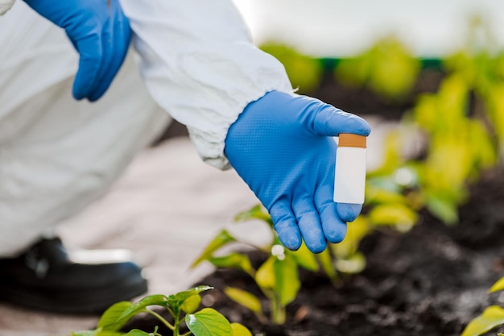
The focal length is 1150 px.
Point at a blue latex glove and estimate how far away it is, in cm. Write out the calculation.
Position in the image: (294, 165)
Opposite edges: (270, 93), (321, 250)
Apparent size = √((321 - 270)² + (250 - 93)²) = 165 px
Actual size ≈ 17.0 cm
Distance from the camera = focal length × actual size / apparent size = 1150 × 17.0 / 165 = 118.5 cm
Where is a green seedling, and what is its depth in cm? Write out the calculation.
Position in the image: (283, 265)
Opposite edges: (193, 265), (362, 255)
Apparent size = √((362 - 193)² + (265 - 255)²) = 169 px
Actual size ≈ 19.4 cm
Distance from the camera = focal length × actual size / apparent size = 1150 × 19.4 / 169 = 132.0 cm
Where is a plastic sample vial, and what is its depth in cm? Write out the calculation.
Position in the image: (350, 169)
Opposite edges: (349, 202), (352, 134)
Apparent size = √((352 - 349)² + (202 - 134)²) = 68 px
Actual size ≈ 6.6 cm
Distance from the camera = focal length × actual size / apparent size = 1150 × 6.6 / 68 = 111.6 cm
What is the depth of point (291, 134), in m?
1.17
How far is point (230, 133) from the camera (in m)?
1.20
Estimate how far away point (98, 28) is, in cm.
123.3
